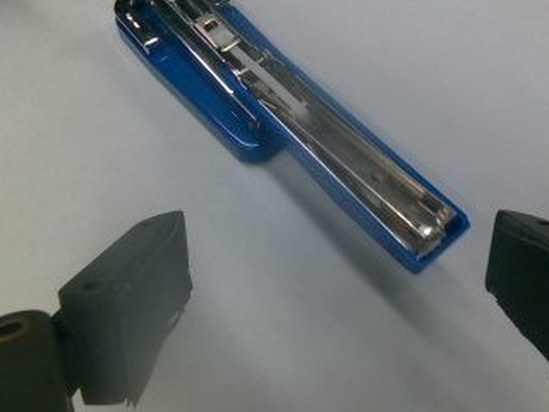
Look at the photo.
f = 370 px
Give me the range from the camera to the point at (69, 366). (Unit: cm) 6.7
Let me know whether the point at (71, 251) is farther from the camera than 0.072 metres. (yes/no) Yes
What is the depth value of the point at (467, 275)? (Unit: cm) 13.8
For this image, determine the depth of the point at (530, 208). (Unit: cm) 14.5
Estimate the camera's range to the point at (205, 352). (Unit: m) 0.141
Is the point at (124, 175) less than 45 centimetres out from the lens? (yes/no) Yes
